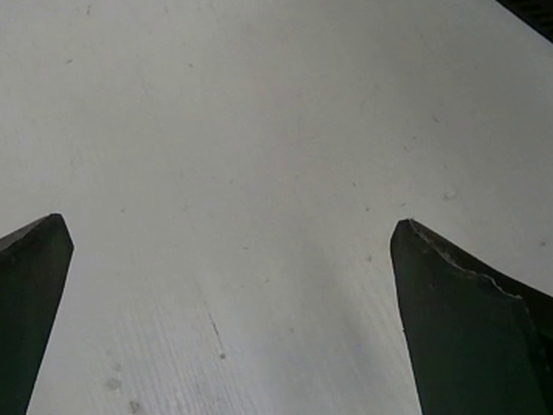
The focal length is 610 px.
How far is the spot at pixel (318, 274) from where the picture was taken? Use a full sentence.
In camera coordinates, the spot at pixel (318, 274) has a depth of 29.4 centimeters.
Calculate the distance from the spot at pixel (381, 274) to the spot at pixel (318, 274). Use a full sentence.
The segment joining the spot at pixel (381, 274) and the spot at pixel (318, 274) has a length of 3.0 centimeters.
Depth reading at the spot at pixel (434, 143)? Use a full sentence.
The camera depth at the spot at pixel (434, 143) is 30.2 centimeters.
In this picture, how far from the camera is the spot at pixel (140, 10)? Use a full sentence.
From the look of it, the spot at pixel (140, 10) is 33.9 centimeters from the camera.
